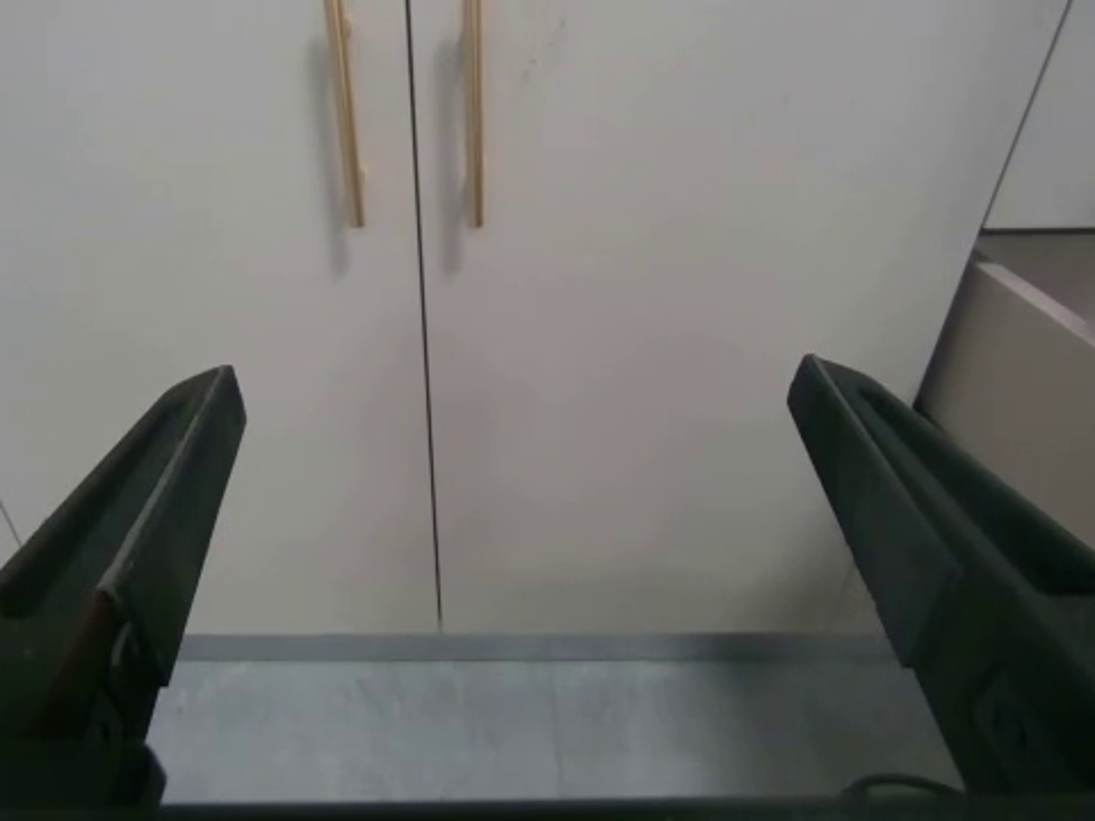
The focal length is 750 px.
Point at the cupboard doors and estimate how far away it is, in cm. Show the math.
Location: (651, 274)
Endpoints: (427, 315), (943, 315)
Size in pixels = 943 - 427 = 516 px
Actual size ~ 39.7 cm
Depth = focal length * actual size / size in pixels = 750 * 39.7 / 516 = 57.7 cm
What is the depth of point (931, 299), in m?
0.563
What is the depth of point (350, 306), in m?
0.559
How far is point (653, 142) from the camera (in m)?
0.494
